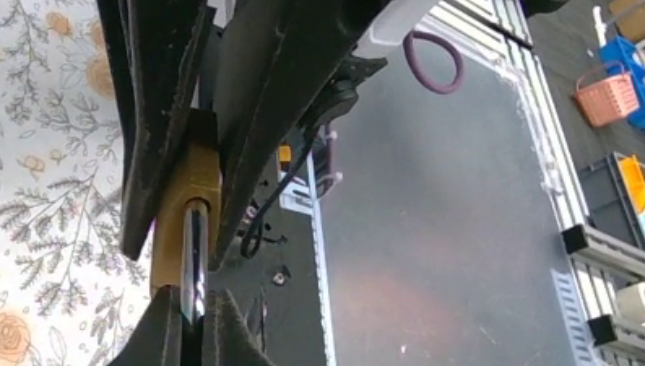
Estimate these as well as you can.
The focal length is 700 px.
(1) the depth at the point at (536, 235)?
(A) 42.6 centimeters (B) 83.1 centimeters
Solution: (B)
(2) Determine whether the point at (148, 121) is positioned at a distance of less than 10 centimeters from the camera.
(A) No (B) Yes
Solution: (A)
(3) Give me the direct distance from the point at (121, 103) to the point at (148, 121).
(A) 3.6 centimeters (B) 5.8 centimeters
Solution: (A)
